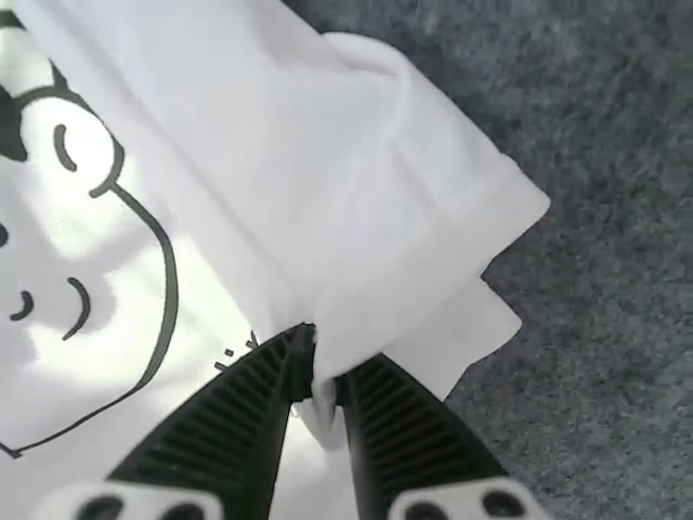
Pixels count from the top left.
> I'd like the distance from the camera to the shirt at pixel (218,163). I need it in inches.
5.2
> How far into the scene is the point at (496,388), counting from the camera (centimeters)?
17.3
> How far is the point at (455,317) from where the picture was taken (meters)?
0.150
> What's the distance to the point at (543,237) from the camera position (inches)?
6.2
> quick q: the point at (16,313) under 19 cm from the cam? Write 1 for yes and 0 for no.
1
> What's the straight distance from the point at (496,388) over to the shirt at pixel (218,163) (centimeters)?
12.0
